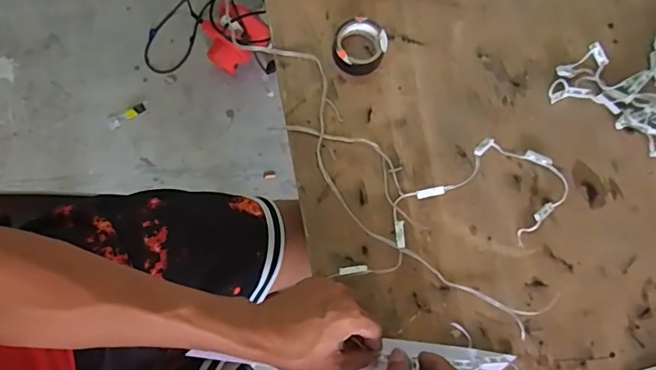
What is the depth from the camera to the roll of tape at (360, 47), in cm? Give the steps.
Edges: (360, 17), (360, 76)
True span parallel to the image plane ≈ 6.1 cm
Span in pixels = 76 - 17 = 59 px
Focal length ≈ 500 px
Depth = focal length × true span / span in pixels = 500 × 6.1 / 59 = 51.7 cm
